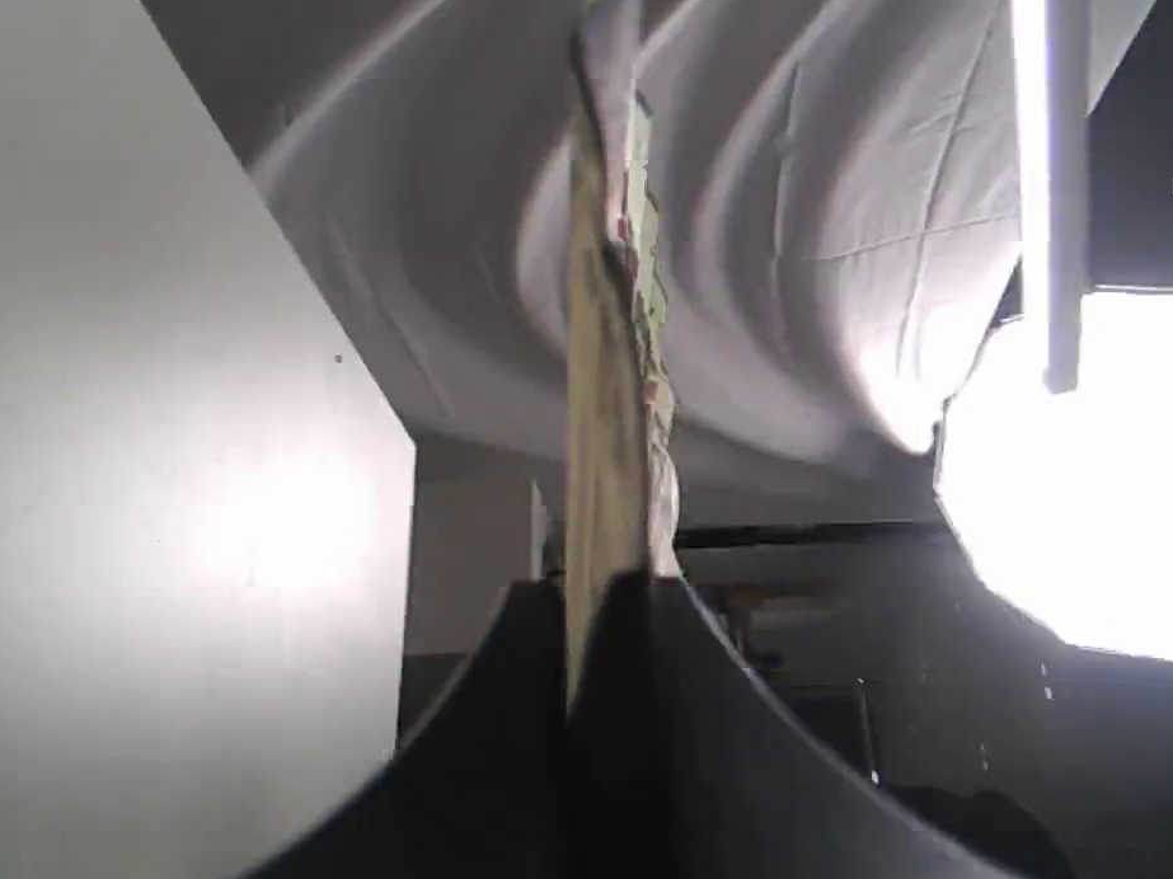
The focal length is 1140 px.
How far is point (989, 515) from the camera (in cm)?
256.4
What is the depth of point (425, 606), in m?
2.299
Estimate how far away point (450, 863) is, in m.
0.066
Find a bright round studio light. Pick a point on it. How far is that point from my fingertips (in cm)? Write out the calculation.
Where the fingertips would meet: at (590, 664), depth ≈ 12.2 cm
Bright round studio light: at (1154, 497), depth ≈ 250.1 cm
Ahead = object depth - fingertip depth = 250.1 - 12.2 = 237.9 cm
Right of the fingertips ≈ 125.7 cm
Down from the fingertips ≈ 20.8 cm
Straight-line distance = sqrt(ahead^2 + right^2 + down^2) = sqrt(237.9^2 + 125.7^2 + 20.8^2) = 269.9 cm
